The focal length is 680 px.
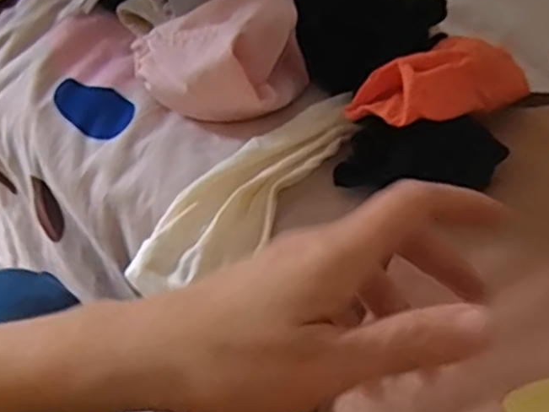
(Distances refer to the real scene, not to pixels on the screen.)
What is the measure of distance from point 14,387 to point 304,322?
10.2cm

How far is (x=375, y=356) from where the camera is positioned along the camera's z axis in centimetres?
23.1

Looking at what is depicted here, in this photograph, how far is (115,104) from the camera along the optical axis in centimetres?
45.3

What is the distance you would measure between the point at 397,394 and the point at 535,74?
26.8 centimetres

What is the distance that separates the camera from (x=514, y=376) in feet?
1.131

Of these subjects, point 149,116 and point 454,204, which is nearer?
point 454,204

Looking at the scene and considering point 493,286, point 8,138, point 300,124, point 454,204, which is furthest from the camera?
point 8,138

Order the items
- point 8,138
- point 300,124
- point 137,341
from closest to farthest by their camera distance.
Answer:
point 137,341, point 300,124, point 8,138

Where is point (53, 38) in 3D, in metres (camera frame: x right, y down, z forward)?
(-0.163, -0.124, 0.488)

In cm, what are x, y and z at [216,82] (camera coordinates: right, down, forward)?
(-3.5, -7.4, 40.4)

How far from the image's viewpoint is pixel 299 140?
0.412 metres

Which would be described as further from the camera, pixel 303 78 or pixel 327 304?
pixel 303 78

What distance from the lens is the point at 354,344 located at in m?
0.231

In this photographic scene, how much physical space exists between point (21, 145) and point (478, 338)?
351mm

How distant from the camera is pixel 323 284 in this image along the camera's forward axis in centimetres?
23.9

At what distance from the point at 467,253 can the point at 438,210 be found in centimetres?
13.0

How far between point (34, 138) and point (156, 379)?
279 mm

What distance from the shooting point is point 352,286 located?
0.244 m

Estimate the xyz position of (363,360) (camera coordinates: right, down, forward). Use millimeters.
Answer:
(29, 51, 231)

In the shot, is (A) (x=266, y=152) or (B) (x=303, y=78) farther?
(B) (x=303, y=78)

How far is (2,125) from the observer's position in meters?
0.477

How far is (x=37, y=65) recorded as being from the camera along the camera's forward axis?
0.473 meters

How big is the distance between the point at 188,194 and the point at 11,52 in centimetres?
20.6
